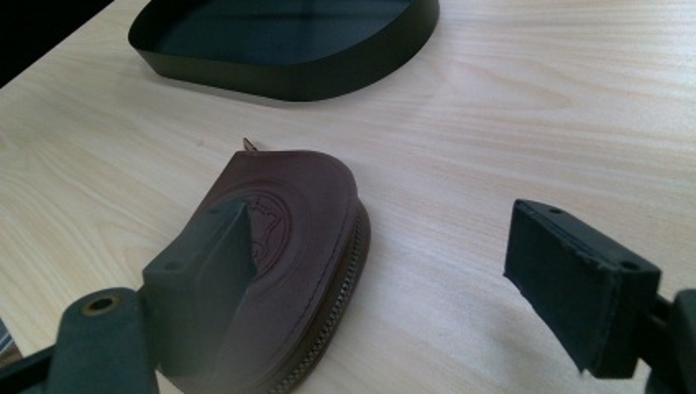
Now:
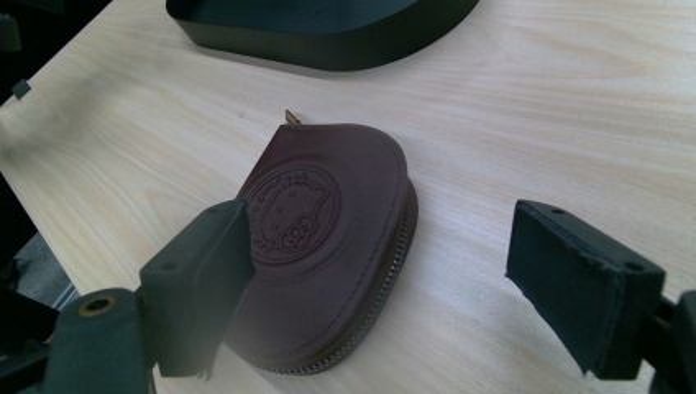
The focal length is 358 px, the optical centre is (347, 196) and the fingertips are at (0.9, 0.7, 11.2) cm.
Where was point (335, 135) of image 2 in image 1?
[289, 161]
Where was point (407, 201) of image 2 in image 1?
[358, 224]
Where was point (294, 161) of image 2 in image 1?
[248, 187]
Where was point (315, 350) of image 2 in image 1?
[260, 379]
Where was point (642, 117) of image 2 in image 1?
[572, 144]
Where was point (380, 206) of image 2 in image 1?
[329, 229]
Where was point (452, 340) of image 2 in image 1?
[402, 364]
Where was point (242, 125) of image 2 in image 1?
[199, 153]
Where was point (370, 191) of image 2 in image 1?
[320, 214]
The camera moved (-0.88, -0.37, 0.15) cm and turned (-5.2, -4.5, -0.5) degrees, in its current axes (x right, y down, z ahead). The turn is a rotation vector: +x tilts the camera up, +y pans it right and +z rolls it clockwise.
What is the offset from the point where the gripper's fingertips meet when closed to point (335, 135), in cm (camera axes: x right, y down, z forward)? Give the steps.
In image 1: (289, 161)
Lens distortion: small
Corrected for the turn = (289, 161) rotated by (5.2, 4.5, 0.5) degrees = (317, 128)
Shift in x = 317 - 335 = -18 px
Pixels from centre = 317 - 347 = -30 px
Depth = (focal length × move right - pixels from centre × move ahead) / shift = (358 × (-0.88) - (-30) × 0.15) / (-18) = (-315.04 - (-4.5)) / (-18) = -310.54 / (-18) = 17.3 cm
Right of the camera = (x - centre x) × depth / focal length = (335 - 347) × 17.3 / 358 = -0.6 cm
Down from the camera = (y - centre y) × depth / focal length = (135 - 196) × 17.3 / 358 = -2.9 cm
Offset = (right, down, depth) - fingertips = (-0.6, -2.9, 17.3) - (0.9, 0.7, 11.2) = (-1.5, -3.6, 6.1) cm
If I closed now, would that point be between the fingertips? no
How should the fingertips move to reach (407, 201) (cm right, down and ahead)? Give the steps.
In image 1: (358, 224)
Lens distortion: small
Corrected for the turn = (358, 224) rotated by (5.2, 4.5, 0.5) degrees = (386, 192)
Shift in x = 386 - 407 = -21 px
Pixels from centre = 386 - 347 = 39 px
Depth = (focal length × move right - pixels from centre × move ahead) / shift = (358 × (-0.88) - 39 × 0.15) / (-21) = (-315.04 - 5.85) / (-21) = -320.89 / (-21) = 15.3 cm
Right of the camera = (x - centre x) × depth / focal length = (407 - 347) × 15.3 / 358 = 2.6 cm
Down from the camera = (y - centre y) × depth / focal length = (201 - 196) × 15.3 / 358 = 0.2 cm
Offset = (right, down, depth) - fingertips = (2.6, 0.2, 15.3) - (0.9, 0.7, 11.2) = (1.7, -0.5, 4.1) cm
If I closed now, would that point be between the fingertips? no
